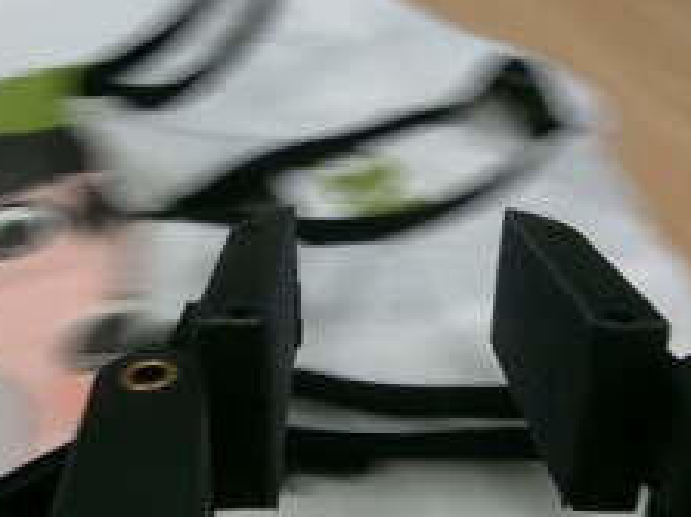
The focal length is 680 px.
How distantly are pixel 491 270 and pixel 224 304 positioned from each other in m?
0.141

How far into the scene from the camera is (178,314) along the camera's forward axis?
0.564 ft

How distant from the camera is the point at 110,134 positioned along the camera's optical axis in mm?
208

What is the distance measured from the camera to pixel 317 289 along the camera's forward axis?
185mm

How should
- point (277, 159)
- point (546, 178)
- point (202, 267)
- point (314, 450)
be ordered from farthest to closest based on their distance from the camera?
1. point (546, 178)
2. point (277, 159)
3. point (202, 267)
4. point (314, 450)

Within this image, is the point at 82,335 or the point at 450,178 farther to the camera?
the point at 450,178

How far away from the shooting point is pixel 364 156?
0.220m

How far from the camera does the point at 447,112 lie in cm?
24.3

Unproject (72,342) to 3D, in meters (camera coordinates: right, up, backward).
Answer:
(-0.065, -0.020, -0.162)

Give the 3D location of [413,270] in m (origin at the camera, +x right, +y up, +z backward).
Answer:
(0.020, -0.003, -0.197)

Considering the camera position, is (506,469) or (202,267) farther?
(202,267)

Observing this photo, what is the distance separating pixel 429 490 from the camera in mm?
155

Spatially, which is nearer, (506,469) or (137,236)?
(506,469)

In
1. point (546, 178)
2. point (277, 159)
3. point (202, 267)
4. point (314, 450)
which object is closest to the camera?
point (314, 450)

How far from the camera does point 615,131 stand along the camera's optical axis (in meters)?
0.269

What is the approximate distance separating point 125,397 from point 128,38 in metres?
0.208

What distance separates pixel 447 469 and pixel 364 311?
46 millimetres

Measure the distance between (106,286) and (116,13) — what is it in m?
0.129

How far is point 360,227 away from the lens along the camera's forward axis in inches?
7.97

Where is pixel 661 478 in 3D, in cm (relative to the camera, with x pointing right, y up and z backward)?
(3.4, -2.3, -7.3)

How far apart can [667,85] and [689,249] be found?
0.351ft

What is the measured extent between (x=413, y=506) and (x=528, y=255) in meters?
0.083

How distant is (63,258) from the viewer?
176 mm
